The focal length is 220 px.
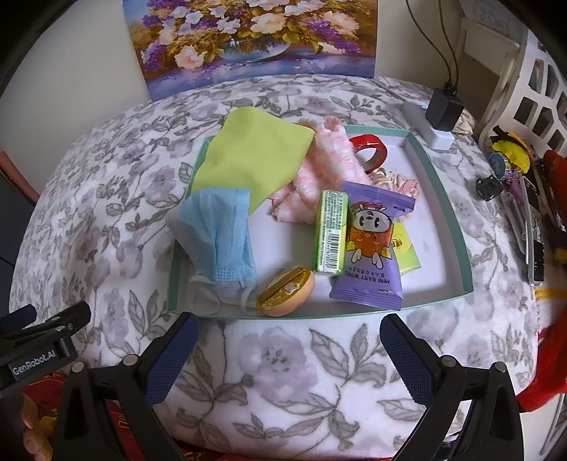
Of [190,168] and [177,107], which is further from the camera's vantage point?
[177,107]

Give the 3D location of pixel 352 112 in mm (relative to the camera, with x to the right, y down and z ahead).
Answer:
(111, -234, 308)

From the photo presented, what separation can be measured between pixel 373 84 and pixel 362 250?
0.45 meters

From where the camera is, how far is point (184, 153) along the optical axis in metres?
0.29

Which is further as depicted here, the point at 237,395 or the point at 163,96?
the point at 163,96

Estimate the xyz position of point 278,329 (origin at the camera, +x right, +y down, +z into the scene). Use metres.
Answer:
(-0.008, 0.072, 0.186)

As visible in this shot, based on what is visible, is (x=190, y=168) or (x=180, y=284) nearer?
(x=180, y=284)

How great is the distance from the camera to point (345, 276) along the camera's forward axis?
17.8cm

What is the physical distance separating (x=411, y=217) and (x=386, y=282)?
114mm

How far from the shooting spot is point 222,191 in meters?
0.17

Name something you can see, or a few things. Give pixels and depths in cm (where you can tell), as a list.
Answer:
- shallow teal-rimmed cardboard tray [457,227]: 18.3 cm
- fluffy pink-and-white towel [319,170]: 21.4 cm
- flower painting [247,39]
- green rectangular tissue pack [327,232]: 15.9 cm
- lime-green square cloth [247,156]: 17.9 cm
- gold lid [283,293]: 15.9 cm

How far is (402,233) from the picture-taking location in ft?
0.61

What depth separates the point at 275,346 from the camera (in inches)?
7.10

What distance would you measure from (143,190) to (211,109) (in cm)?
19.8

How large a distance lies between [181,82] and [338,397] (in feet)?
2.27

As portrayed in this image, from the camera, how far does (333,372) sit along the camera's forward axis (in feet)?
0.55

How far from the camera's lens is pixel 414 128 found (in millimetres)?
291

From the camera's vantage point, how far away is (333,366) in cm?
16.9
